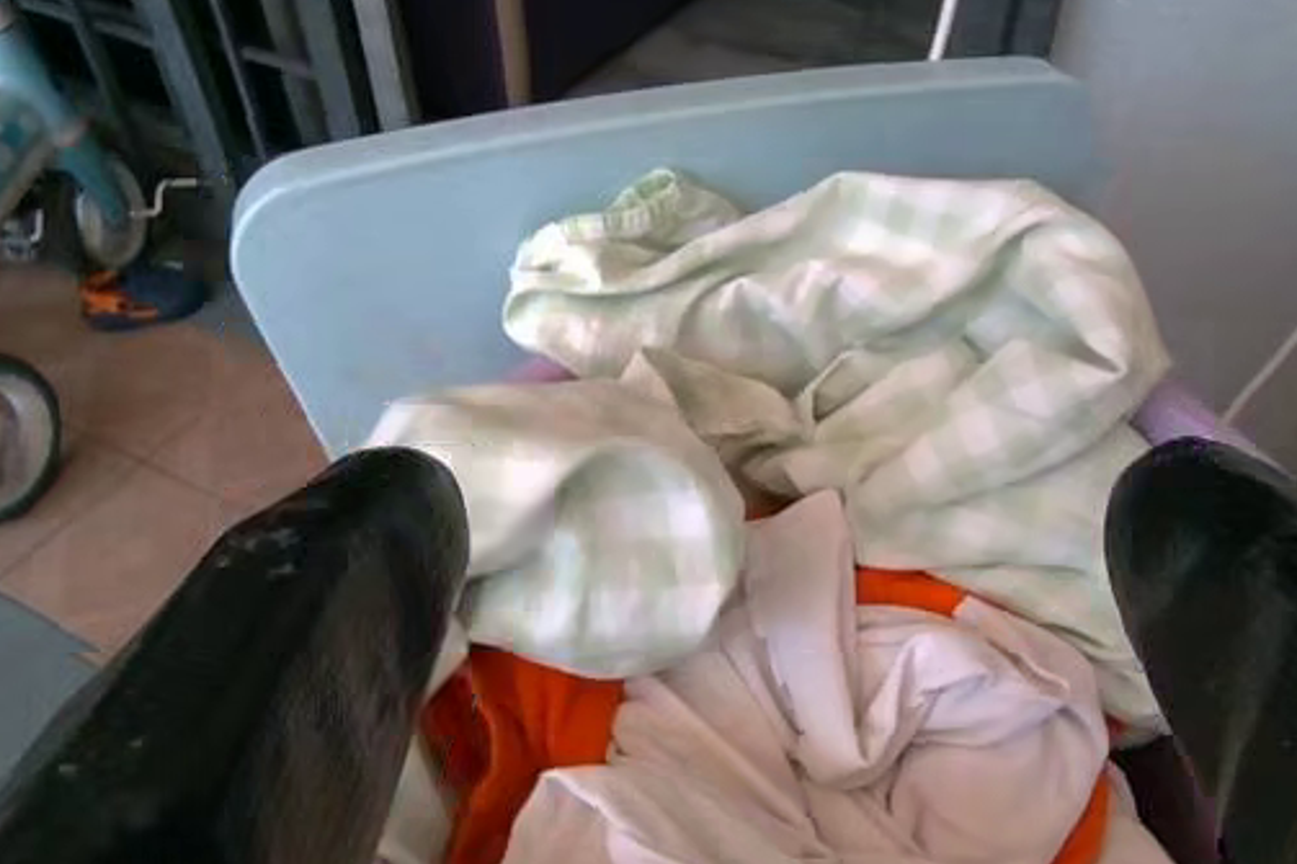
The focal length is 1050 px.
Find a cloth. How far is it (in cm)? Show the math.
Location: (934, 349)
Edge pixels: (838, 488), (1027, 183)
Apparent size = √((1027 - 838)² + (488 - 183)²) = 359 px
Actual size ≈ 12.5 cm
Depth = focal length × actual size / apparent size = 1050 × 12.5 / 359 = 36.6 cm
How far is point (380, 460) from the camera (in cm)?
9.4
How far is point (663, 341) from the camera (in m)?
0.377
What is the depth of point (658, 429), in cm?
29.2
